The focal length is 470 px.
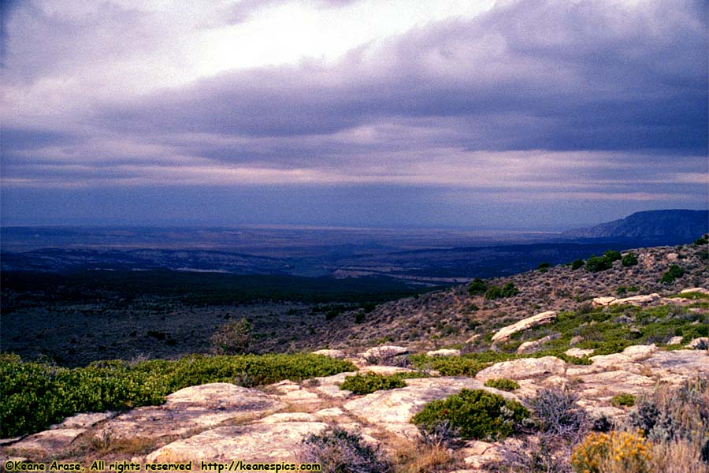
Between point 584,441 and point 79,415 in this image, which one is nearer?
point 584,441

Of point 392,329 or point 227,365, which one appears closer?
point 227,365

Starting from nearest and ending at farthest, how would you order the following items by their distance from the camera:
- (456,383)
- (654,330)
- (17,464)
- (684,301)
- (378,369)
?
(17,464) < (456,383) < (378,369) < (654,330) < (684,301)

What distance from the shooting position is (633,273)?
110 feet

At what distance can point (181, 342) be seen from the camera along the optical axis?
1630 inches

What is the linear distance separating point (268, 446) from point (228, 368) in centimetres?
473

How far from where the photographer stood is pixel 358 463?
5184 mm

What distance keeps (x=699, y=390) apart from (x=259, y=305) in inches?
2566

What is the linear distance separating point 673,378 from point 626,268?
2931cm

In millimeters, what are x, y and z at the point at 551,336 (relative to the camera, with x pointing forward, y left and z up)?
(19000, -7969, -4024)

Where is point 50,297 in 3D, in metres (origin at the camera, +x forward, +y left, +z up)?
(69.38, 44.90, -9.00)

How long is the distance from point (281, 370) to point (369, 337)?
22913 mm

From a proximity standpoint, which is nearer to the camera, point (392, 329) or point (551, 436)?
point (551, 436)

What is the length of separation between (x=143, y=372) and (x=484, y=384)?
278 inches

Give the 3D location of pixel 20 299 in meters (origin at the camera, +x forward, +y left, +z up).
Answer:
(65.62, 46.53, -8.74)

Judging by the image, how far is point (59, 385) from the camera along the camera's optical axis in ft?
24.9

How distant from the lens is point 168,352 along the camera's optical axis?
36625mm

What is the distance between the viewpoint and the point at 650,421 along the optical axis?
19.9ft

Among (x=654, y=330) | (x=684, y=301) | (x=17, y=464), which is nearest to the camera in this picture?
(x=17, y=464)

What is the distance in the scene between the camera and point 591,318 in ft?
69.5

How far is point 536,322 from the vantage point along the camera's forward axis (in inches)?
896

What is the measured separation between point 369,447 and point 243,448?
5.08ft

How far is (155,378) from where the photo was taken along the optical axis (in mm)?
9078
